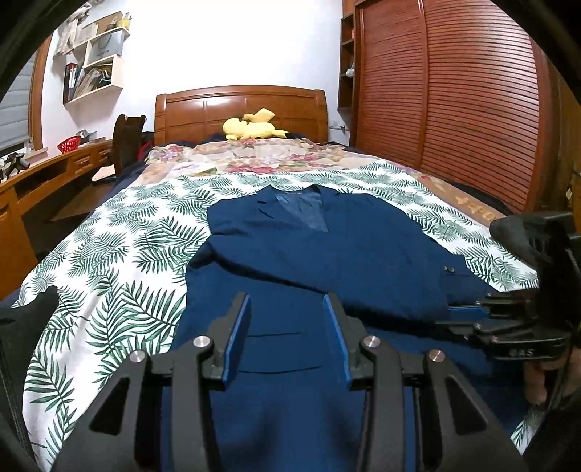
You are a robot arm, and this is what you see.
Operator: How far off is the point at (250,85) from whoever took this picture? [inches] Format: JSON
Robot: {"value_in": 58.8}
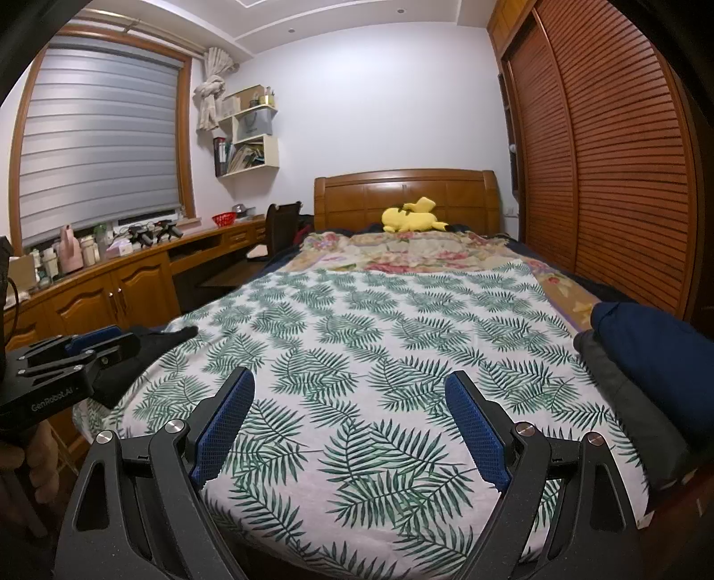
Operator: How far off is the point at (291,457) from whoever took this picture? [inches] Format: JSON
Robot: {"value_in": 12.0}
